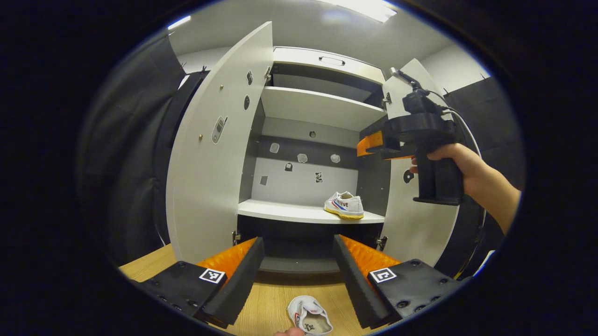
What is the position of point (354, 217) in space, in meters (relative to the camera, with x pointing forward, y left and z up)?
(0.372, -0.154, -0.144)

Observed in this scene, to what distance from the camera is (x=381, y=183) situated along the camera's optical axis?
49.9cm

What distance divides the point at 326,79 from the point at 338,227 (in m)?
0.792

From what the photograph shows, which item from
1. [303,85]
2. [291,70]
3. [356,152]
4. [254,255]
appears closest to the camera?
[254,255]

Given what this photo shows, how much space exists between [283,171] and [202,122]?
0.541 meters

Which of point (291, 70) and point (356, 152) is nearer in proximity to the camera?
point (291, 70)

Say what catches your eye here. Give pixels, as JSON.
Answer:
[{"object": "desk", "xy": [276, 298]}]

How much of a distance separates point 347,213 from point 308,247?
29.8 cm

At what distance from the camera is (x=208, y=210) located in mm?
210

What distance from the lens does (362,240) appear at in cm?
52.9

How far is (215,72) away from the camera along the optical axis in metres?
0.143

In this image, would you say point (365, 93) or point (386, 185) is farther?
point (365, 93)

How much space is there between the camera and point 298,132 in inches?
27.65

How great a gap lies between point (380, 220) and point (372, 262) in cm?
41.2

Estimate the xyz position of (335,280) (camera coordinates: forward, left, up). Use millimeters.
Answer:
(428, -146, -496)

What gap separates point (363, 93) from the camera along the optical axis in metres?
0.586

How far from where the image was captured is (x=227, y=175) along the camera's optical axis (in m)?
0.293

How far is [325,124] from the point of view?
705 mm
